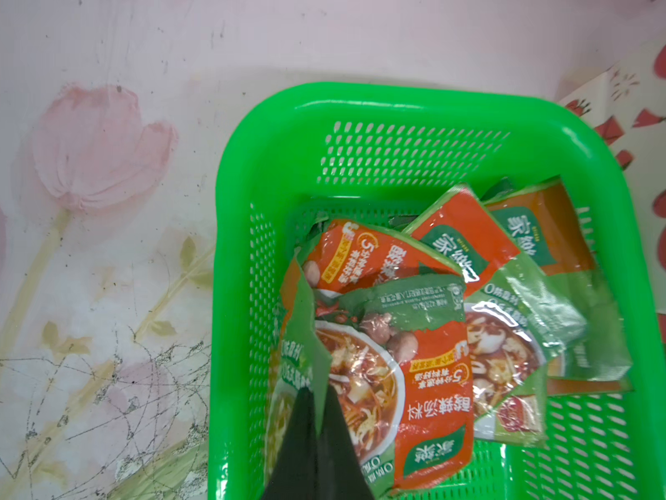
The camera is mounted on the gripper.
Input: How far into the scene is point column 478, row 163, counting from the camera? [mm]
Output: 234 mm
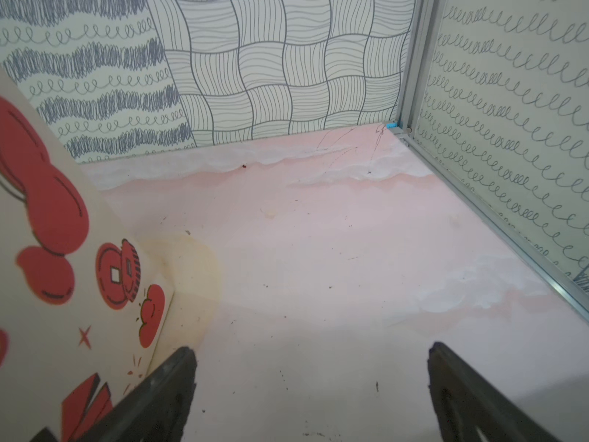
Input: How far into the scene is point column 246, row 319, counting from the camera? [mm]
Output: 199 mm
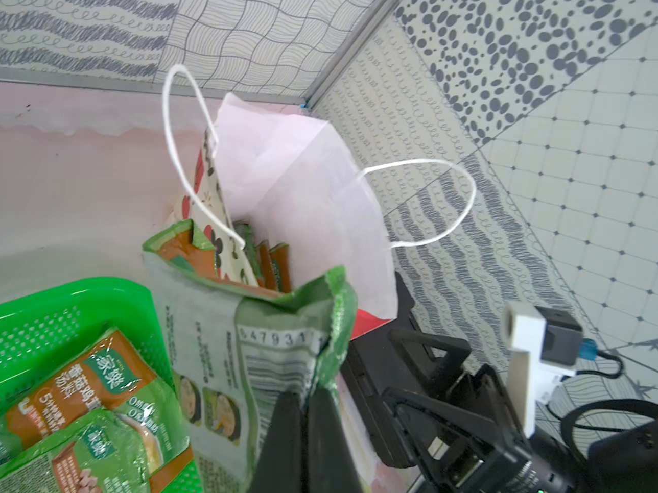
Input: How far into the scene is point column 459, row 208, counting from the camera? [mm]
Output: 681 mm
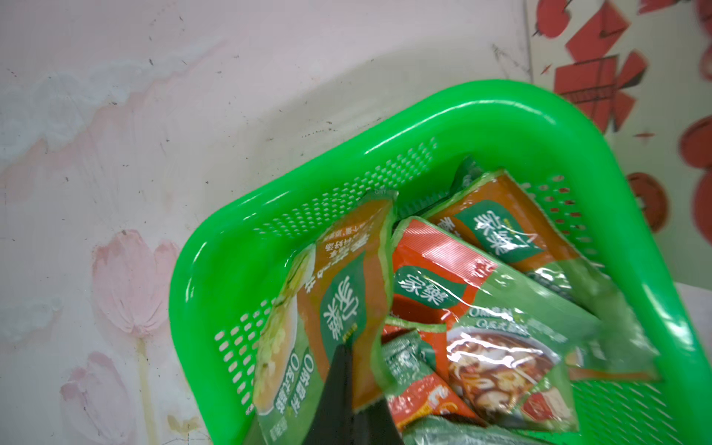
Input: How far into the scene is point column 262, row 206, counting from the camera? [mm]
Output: 147 mm
